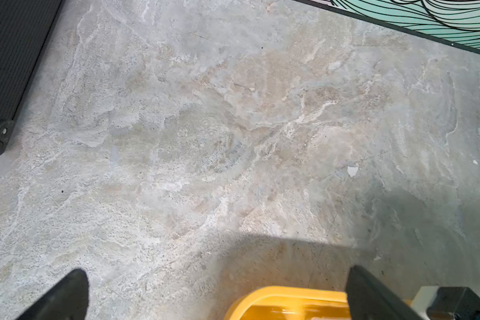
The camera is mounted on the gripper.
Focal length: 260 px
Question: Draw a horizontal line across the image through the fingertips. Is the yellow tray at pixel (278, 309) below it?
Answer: Yes.

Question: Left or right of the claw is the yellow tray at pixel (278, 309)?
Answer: The yellow tray at pixel (278, 309)? right.

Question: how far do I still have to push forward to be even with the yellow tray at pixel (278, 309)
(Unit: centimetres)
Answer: Around 11.1 centimetres to go.

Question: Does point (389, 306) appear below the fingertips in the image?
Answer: Yes.

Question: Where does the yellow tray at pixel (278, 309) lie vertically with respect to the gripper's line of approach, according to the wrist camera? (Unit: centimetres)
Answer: I'd say 21.1 centimetres down.

